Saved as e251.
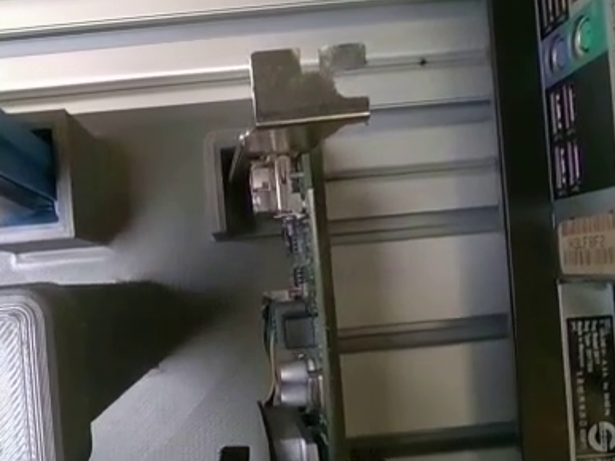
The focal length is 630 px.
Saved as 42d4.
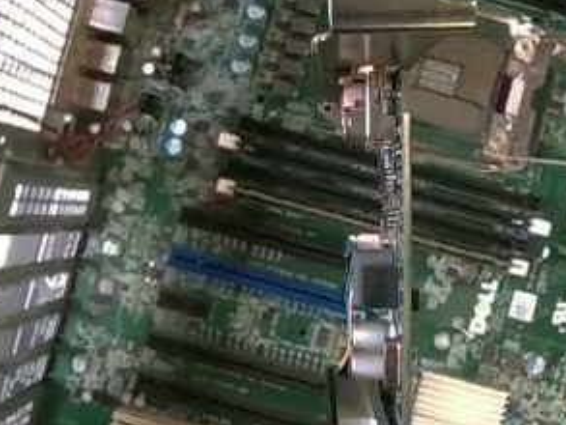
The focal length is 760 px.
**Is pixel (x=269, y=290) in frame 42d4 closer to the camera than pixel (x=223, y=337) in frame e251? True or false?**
false

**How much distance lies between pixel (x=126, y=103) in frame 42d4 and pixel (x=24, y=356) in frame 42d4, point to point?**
around 0.125 m

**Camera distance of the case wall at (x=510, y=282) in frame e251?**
around 0.215 m

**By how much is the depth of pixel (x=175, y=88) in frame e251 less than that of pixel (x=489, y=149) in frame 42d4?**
0.121 m

